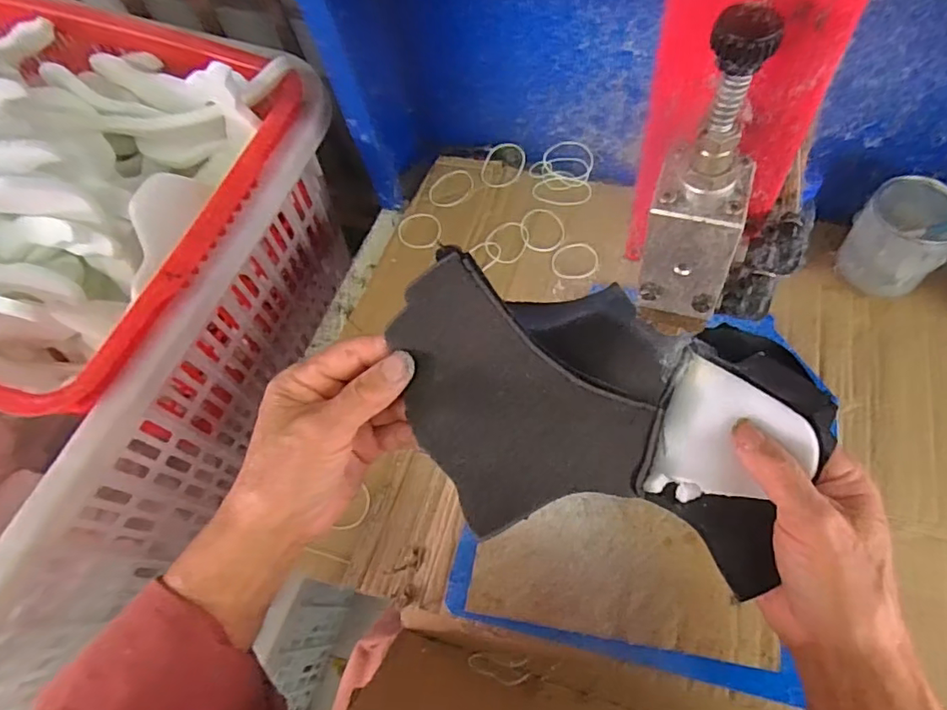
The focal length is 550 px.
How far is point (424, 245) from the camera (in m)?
0.623
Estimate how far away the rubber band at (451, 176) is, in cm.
65.2
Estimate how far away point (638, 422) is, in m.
0.258
